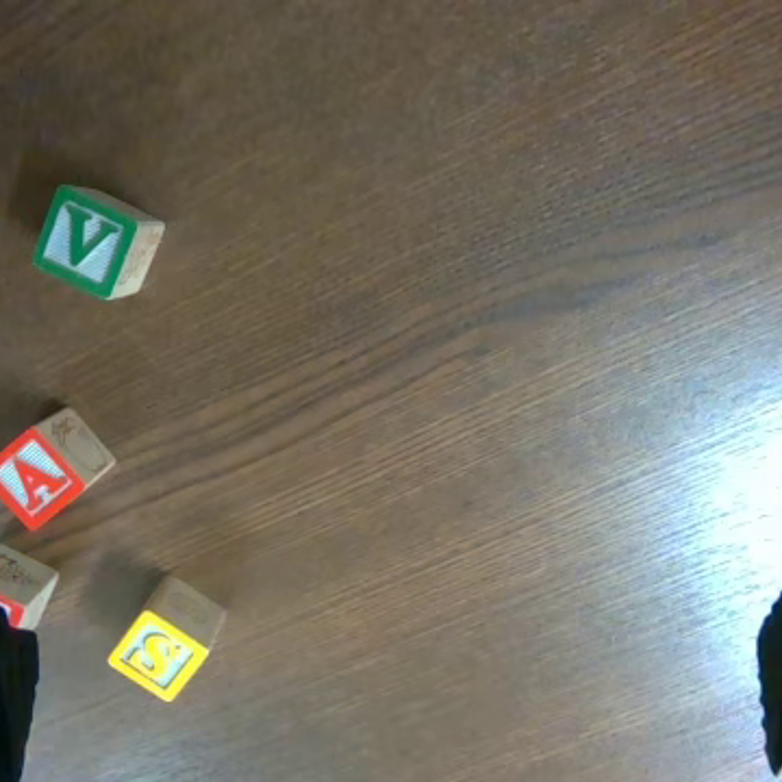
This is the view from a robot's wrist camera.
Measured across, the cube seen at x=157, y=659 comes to 3.1 cm.
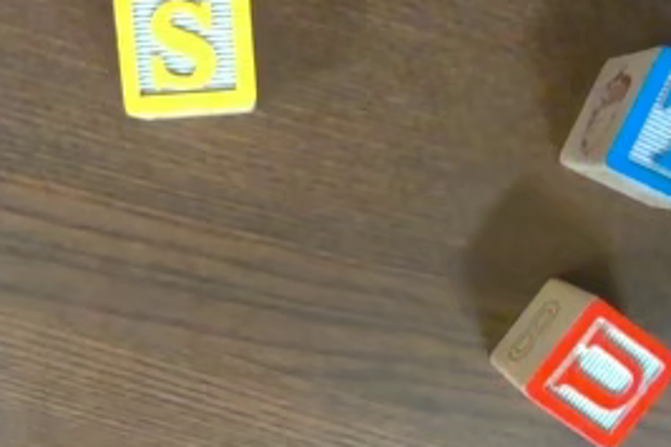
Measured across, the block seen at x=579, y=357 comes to 4.1 cm.
